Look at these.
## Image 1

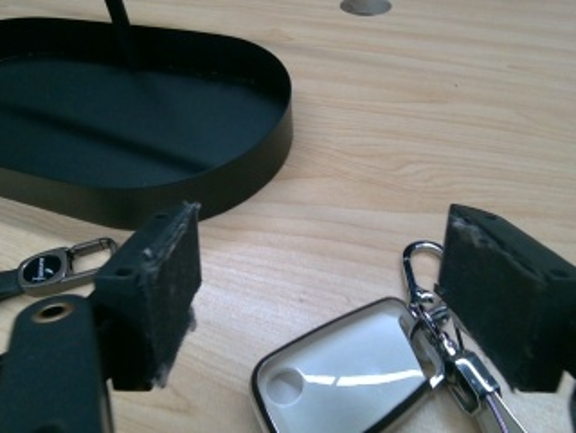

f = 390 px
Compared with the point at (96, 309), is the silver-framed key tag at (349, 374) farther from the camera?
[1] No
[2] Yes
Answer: 2
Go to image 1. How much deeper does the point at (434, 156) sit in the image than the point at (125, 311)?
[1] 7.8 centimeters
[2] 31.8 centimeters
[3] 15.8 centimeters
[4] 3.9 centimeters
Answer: 3
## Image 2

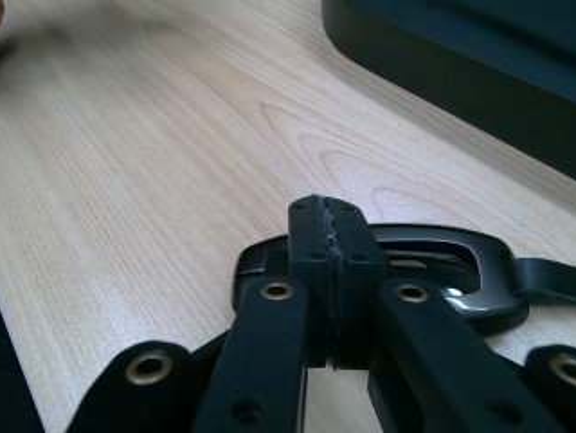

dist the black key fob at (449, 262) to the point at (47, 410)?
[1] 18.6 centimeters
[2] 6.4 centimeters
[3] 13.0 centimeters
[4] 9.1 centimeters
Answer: 3
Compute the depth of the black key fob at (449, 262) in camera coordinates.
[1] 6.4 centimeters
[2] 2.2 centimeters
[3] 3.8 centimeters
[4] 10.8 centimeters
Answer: 4
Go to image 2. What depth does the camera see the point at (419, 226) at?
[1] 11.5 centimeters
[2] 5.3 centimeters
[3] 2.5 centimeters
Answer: 1
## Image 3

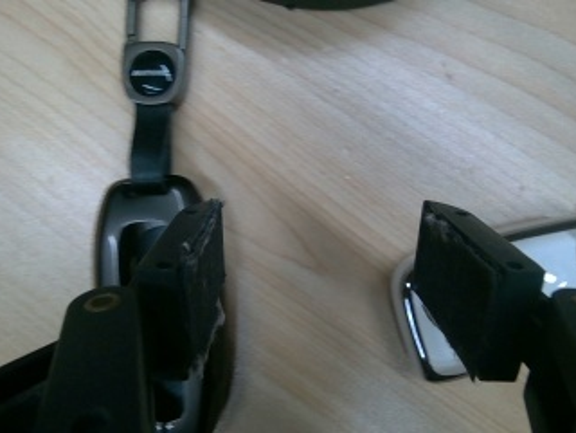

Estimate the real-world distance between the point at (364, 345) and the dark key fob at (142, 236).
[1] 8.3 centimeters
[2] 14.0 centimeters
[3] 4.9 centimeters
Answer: 1
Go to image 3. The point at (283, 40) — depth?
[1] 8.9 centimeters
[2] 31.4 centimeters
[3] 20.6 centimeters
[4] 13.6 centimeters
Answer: 4
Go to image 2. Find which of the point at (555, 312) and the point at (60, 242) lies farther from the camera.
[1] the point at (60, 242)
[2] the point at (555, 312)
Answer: 1
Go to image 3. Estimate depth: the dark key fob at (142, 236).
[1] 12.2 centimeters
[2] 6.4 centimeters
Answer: 1
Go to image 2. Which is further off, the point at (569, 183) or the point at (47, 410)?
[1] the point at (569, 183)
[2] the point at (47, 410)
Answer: 1
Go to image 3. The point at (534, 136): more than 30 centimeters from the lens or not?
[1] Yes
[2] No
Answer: 2
